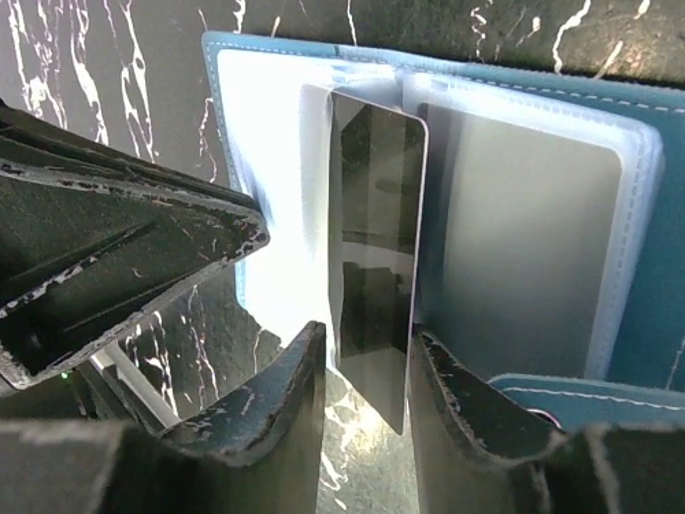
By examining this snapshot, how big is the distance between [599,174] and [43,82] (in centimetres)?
33.2

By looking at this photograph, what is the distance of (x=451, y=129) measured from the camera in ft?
0.393

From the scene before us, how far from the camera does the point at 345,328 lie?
0.157 meters

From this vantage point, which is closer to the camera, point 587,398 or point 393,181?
point 587,398

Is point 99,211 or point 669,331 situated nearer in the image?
point 669,331

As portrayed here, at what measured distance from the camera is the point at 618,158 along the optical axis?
9.3 centimetres

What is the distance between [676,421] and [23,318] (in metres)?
0.163

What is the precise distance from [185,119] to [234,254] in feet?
0.249

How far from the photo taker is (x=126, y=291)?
0.164 meters

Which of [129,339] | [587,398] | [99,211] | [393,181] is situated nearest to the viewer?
[587,398]

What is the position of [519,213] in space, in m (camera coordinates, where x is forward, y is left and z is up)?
(0.112, -0.038, 0.009)

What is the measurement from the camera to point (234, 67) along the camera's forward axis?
16.3 centimetres

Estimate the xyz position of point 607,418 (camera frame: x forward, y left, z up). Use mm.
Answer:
(96, -49, -30)

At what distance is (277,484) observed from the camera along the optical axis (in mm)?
72

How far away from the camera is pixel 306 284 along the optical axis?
173 mm

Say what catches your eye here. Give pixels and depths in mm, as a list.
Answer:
- grey card [521, 243]: 114 mm
- dark credit card [373, 237]: 137 mm

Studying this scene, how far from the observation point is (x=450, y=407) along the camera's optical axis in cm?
8.5

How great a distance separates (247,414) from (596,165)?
75 mm
